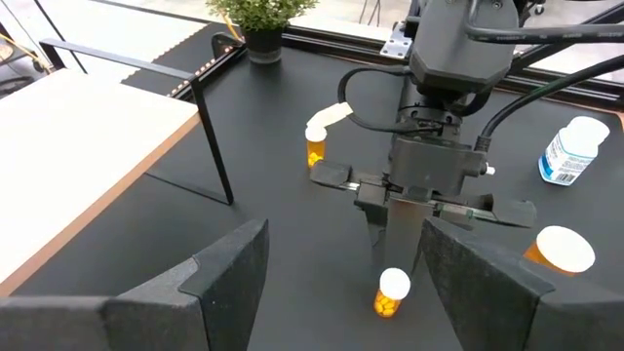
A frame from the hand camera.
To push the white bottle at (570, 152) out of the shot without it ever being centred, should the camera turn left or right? left
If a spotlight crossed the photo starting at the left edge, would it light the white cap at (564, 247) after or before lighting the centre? after
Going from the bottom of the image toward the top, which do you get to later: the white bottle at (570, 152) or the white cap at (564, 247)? the white bottle
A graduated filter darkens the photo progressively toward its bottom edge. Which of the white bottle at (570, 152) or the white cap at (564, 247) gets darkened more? the white cap
